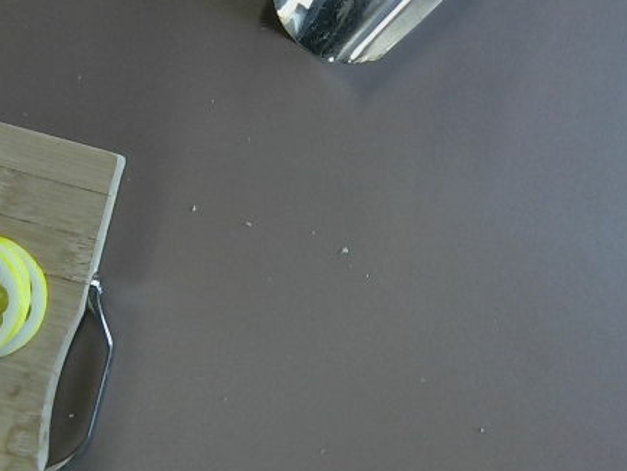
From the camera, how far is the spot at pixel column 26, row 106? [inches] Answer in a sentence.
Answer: The depth of the spot at pixel column 26, row 106 is 12.7 in.
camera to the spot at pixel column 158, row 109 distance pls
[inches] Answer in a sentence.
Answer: Relative to the camera, the spot at pixel column 158, row 109 sits at a depth of 13.0 in.
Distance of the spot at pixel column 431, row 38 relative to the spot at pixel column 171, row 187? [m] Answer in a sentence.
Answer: The real-world distance between the spot at pixel column 171, row 187 and the spot at pixel column 431, row 38 is approximately 0.154 m.
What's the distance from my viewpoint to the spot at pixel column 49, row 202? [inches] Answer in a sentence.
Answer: The camera sees the spot at pixel column 49, row 202 at a depth of 12.3 in.
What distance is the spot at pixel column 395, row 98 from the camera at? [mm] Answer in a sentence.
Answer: The spot at pixel column 395, row 98 appears at a camera distance of 345 mm.
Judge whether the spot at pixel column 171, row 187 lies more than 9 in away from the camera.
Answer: yes
